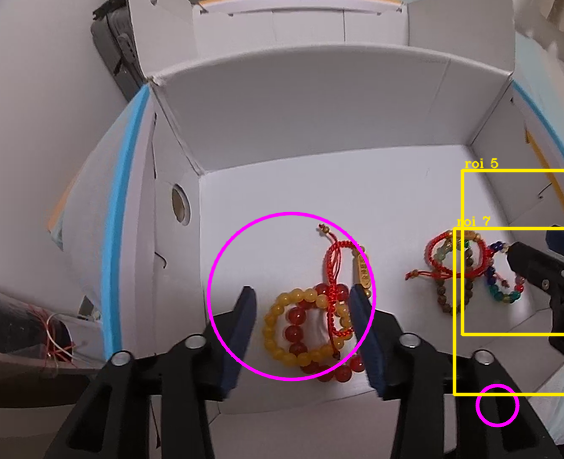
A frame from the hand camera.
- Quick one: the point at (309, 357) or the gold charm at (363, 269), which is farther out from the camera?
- The gold charm at (363, 269).
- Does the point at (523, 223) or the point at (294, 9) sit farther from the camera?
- The point at (294, 9).
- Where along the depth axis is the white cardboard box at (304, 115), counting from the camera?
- 20.4 cm.
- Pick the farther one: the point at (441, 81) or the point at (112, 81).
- The point at (112, 81).
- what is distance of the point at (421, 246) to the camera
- 20.8 cm.
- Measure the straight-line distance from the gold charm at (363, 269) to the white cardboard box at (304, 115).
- 13.5 cm.
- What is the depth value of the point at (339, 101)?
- 19.3 cm.
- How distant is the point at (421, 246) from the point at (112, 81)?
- 84.8 cm.
